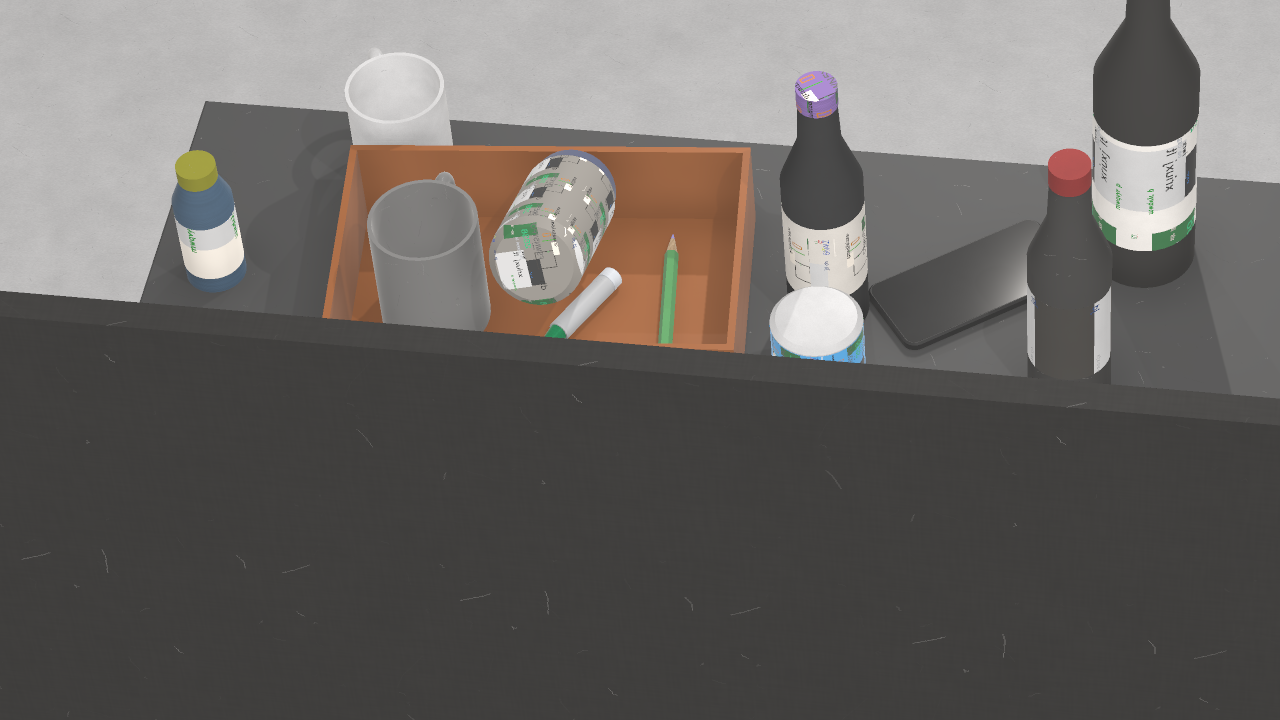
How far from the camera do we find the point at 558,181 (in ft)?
10.86

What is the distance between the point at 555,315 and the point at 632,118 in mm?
1204

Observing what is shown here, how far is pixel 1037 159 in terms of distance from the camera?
176.26 inches

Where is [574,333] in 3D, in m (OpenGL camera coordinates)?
(-0.048, 0.020, -3.355)

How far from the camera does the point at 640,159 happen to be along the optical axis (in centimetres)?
337.9

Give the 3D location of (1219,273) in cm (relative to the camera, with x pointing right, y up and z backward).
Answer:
(42.8, 6.4, -335.4)

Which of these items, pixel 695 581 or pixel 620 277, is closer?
pixel 695 581

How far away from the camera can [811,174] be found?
10.581 feet

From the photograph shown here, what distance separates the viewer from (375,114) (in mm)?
3472

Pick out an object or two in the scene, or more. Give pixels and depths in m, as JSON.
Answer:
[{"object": "pencil", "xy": [668, 293], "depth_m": 3.362}, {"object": "bottle", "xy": [207, 224], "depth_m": 3.357}]

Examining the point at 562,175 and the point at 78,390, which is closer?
the point at 78,390

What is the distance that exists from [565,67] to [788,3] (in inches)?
9.47

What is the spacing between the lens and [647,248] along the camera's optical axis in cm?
340.7

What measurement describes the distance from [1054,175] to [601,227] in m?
0.38

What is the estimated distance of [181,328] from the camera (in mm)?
2682

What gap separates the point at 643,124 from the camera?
4546 mm

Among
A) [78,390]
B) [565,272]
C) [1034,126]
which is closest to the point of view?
[78,390]

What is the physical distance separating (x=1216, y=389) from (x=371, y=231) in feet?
2.04
